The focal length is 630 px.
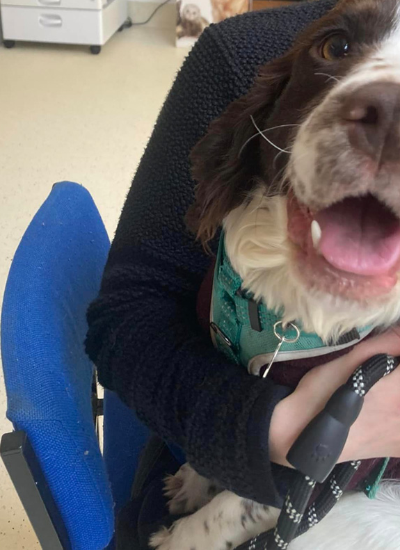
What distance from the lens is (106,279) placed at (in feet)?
3.31

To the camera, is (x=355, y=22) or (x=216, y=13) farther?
(x=216, y=13)

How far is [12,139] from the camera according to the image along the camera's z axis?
3.38 m

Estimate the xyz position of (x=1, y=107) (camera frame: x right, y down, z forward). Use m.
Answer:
(-1.16, -0.98, 3.72)

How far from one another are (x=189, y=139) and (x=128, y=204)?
0.50 feet

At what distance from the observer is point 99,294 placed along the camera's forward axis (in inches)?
40.2

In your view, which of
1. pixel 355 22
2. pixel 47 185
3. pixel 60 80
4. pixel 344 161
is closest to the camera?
pixel 344 161

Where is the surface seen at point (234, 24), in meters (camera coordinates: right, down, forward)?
(0.06, -0.43, 1.08)

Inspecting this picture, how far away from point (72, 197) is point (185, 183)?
20 centimetres

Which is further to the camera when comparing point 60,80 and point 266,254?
point 60,80

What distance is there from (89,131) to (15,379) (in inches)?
115

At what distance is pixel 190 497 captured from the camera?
3.57 ft

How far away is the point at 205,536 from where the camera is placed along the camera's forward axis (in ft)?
3.25

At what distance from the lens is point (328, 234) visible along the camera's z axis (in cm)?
68

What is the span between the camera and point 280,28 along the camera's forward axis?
1089 millimetres

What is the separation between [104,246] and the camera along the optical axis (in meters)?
1.25

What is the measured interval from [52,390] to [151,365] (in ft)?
0.54

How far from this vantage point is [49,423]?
2.42 ft

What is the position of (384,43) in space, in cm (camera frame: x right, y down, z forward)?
(23, -29, 78)

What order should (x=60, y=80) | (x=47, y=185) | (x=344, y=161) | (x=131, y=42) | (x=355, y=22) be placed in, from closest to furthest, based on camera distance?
1. (x=344, y=161)
2. (x=355, y=22)
3. (x=47, y=185)
4. (x=60, y=80)
5. (x=131, y=42)

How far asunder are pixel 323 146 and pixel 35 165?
270 cm

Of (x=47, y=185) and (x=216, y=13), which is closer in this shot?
(x=47, y=185)

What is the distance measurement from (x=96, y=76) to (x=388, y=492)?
12.4 ft
